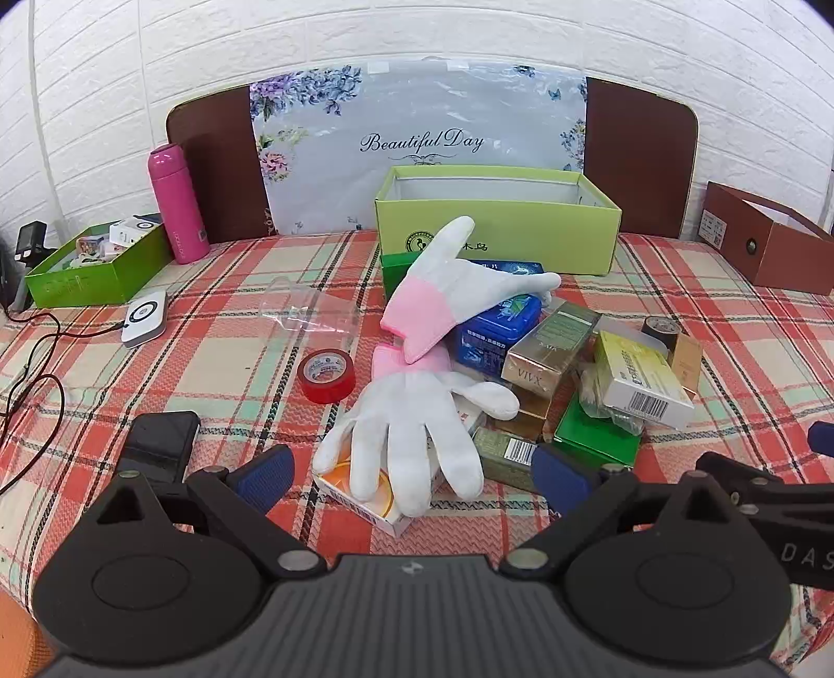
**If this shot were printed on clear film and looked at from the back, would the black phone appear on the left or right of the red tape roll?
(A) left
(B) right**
B

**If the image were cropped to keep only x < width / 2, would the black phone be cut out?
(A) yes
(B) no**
B

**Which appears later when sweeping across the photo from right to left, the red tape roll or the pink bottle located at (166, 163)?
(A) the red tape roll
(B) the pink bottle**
B

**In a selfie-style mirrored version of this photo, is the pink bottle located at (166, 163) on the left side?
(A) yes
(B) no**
B

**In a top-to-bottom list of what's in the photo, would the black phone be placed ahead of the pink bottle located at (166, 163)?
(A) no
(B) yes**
A

